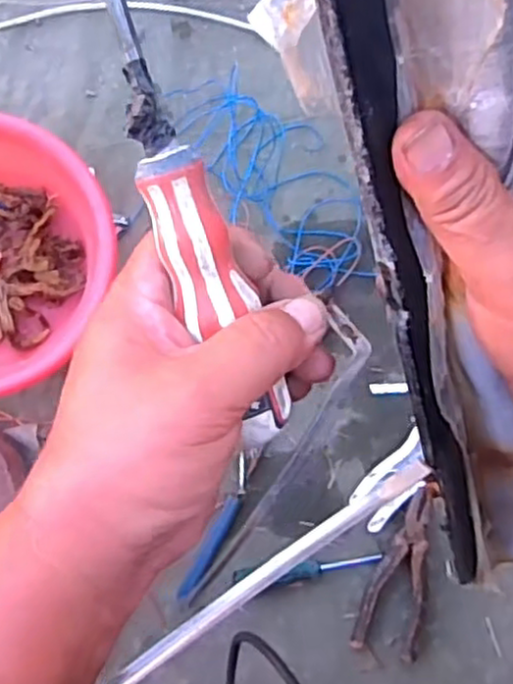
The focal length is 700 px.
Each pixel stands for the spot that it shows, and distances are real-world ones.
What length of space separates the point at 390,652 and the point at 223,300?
0.581 metres

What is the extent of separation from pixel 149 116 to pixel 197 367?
0.086 meters

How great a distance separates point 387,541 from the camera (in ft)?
2.310

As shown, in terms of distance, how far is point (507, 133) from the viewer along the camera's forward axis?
214 millimetres

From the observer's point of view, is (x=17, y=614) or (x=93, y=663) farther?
(x=93, y=663)

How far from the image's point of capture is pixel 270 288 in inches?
10.87

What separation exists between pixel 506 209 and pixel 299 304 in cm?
7.4

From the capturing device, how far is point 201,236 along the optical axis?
0.243 meters

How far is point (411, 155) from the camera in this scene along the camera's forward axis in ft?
0.697

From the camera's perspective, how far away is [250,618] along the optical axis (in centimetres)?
71.2

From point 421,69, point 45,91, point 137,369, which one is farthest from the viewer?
point 45,91

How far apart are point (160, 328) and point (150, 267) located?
0.027m

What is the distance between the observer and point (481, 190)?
0.217 meters

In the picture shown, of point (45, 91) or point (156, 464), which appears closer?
point (156, 464)

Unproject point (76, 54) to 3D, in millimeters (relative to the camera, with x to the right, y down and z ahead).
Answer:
(-188, -301, 705)

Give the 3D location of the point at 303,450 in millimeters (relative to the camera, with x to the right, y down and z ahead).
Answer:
(44, 108, 718)

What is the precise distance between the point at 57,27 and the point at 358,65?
0.618 m

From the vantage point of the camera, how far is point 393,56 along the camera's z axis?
19.9cm

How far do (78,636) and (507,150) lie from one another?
203mm

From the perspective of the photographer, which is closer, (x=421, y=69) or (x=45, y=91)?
(x=421, y=69)

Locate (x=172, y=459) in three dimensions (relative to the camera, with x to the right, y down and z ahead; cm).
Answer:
(-2.7, 3.7, 22.1)

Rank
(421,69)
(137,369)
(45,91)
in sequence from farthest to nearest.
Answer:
(45,91)
(137,369)
(421,69)

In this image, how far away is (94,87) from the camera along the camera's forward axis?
70.9cm
